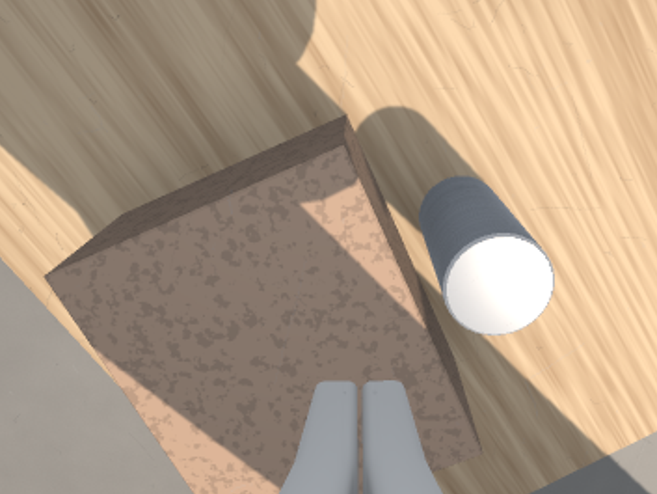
Input: How much distance separates the camera from the box at (x=263, y=319) (centimetres)? Format: JSON
Output: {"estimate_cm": 17.7}
Input: What is the distance between the box at (x=263, y=319) and the spot at pixel (x=412, y=125), measured point to point (centimetres)? Format: JSON
Output: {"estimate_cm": 9.3}
Input: Is the spot at pixel (x=412, y=125) nearer than 10 cm to the camera or not? Format: JSON
Output: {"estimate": false}
Input: Tell me which of the spot at pixel (x=127, y=38) and the cylinder at (x=484, y=258) is more distant from the lens. Format: JSON
Output: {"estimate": "spot at pixel (x=127, y=38)"}
